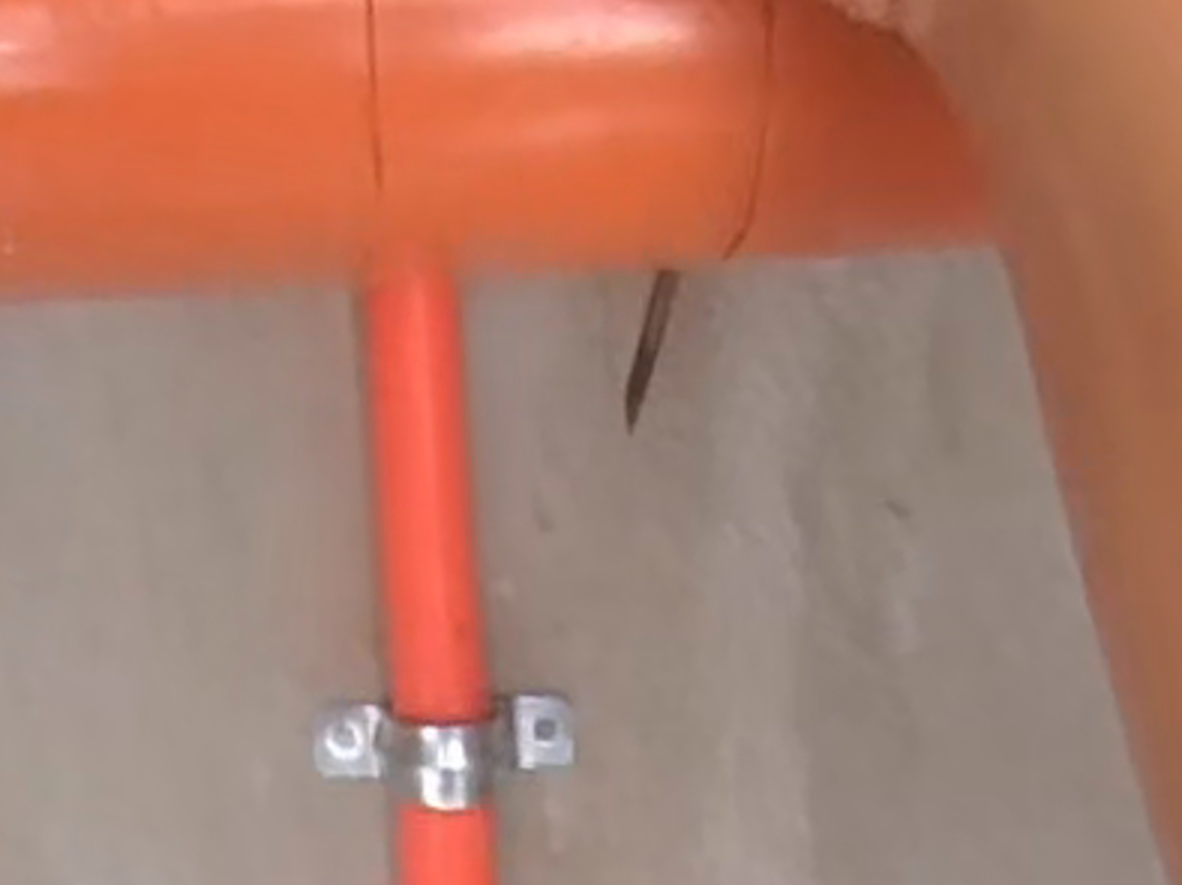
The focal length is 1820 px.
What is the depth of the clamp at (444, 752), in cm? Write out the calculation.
Edges: (313, 762), (576, 747)
Physical size ≈ 7.0 cm
Size in the image = sqrt((576 - 313)^2 + (762 - 747)^2) = 263 px
Depth = focal length * physical size / size in the image = 1820 * 7.0 / 263 = 48.4 cm
